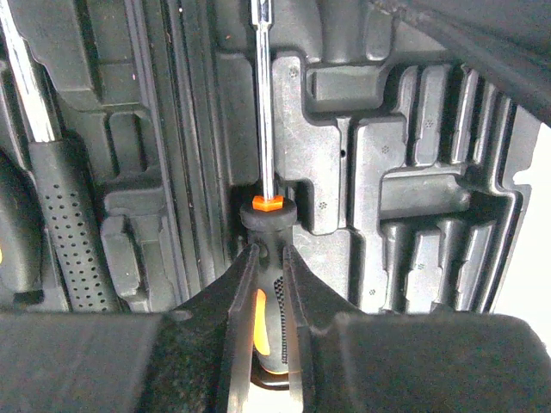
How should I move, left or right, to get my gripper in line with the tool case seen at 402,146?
right
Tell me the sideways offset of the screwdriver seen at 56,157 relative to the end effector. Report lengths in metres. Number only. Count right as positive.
-0.080
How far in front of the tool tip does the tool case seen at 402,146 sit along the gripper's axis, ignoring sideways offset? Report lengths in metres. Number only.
0.030
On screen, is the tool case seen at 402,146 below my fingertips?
no
